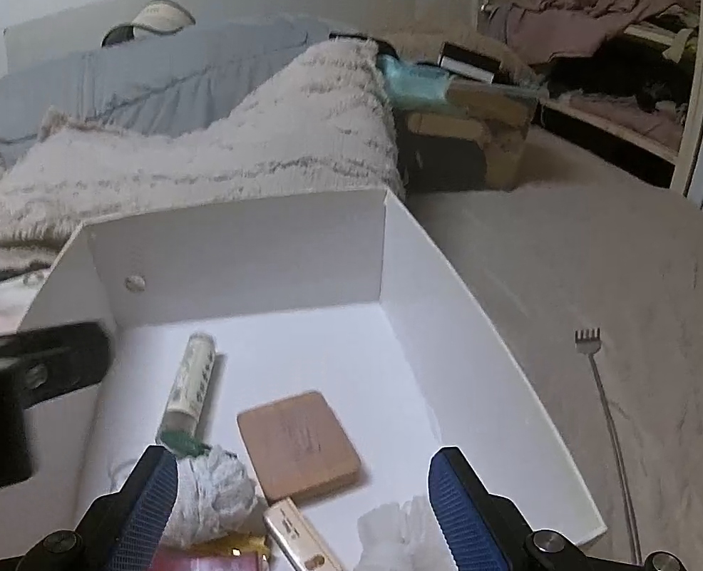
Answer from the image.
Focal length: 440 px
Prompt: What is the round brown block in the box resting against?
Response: The brown block isn't round; it's square with rounded corners, and it lies flat on the white bottom of the box.

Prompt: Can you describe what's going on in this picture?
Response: A gripper is held over an open white box containing a brown square block, a small white tube, crumpled white tissue and a few other small items. A long metal rod with a fork-like end lies to the right of the box. Behind it are a fluffy pale cushion or blanket, bluish-grey bedding and a cluttered shelf.

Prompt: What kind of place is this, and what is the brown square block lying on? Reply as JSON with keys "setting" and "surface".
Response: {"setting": "indoor room with bedding", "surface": "bottom of a white box"}

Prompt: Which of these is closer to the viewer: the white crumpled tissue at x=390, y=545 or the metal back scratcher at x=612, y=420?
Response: The white crumpled tissue

